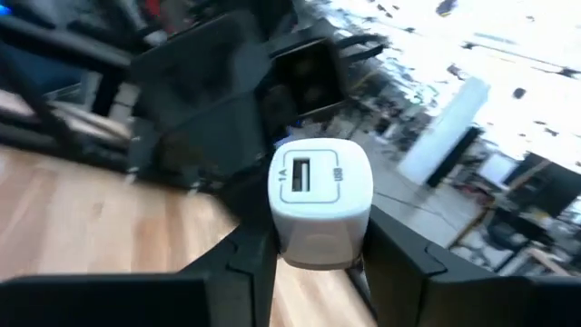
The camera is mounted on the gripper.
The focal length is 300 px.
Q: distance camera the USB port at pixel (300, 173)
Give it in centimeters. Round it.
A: 9 centimeters.
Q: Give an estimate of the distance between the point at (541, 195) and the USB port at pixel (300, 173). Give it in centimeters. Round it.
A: 345 centimeters.
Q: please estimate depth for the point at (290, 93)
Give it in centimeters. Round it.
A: 18 centimeters.
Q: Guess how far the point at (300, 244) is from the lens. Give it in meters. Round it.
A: 0.09 meters.
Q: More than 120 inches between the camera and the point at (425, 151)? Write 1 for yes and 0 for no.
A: 1
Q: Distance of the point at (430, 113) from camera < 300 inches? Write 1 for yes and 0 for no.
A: 1
